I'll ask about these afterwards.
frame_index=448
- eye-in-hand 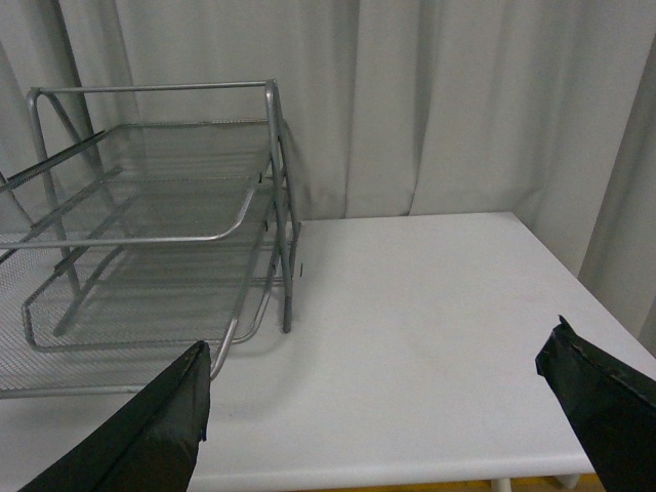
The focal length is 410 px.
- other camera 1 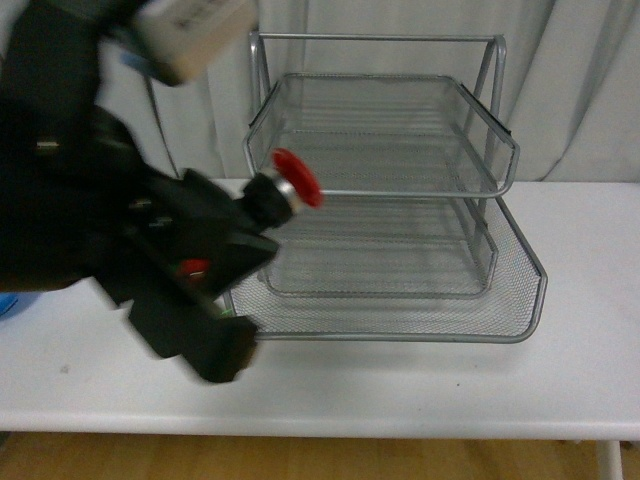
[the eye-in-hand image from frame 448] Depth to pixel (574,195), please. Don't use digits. Sixty-six centimetres
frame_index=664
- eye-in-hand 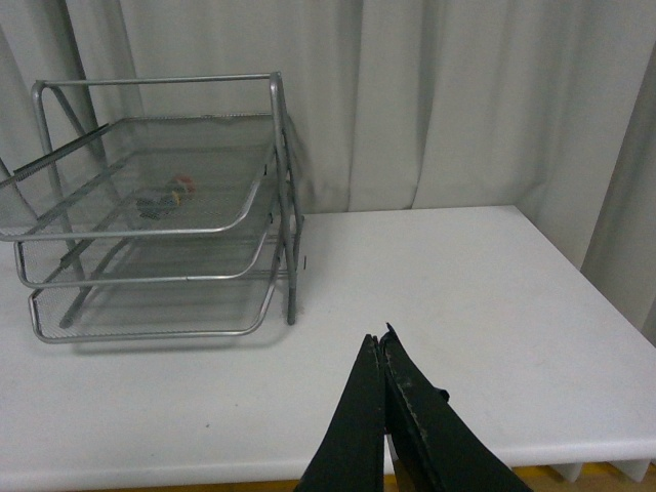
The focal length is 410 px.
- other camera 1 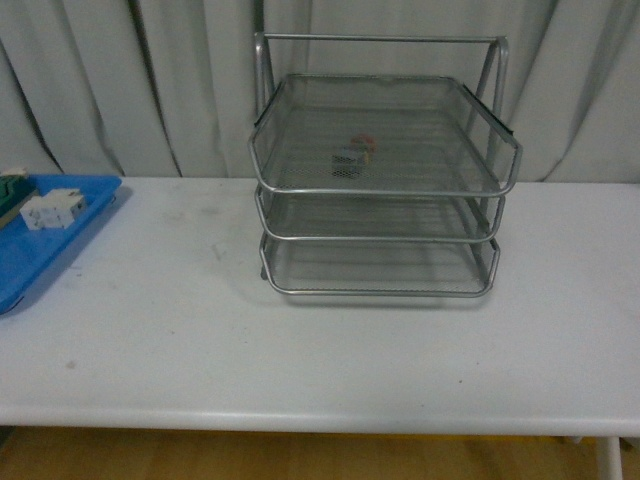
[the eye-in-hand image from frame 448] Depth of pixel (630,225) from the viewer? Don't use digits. Sixty-seven centimetres
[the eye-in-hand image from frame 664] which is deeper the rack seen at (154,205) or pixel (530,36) Pixel (530,36)
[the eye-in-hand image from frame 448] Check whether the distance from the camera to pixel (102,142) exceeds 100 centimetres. No
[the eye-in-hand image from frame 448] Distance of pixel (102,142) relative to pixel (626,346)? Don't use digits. Seventy-seven centimetres
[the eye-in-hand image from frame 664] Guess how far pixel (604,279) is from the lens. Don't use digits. Seventy-four centimetres
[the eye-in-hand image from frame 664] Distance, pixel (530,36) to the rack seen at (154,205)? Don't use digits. Fifty-eight centimetres
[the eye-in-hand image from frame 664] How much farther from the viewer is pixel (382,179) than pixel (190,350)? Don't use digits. Twenty-five centimetres
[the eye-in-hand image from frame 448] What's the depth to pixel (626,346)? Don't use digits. Forty-six centimetres
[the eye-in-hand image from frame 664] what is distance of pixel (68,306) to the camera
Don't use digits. Fifty-four centimetres
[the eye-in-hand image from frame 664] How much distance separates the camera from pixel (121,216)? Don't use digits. Forty-five centimetres
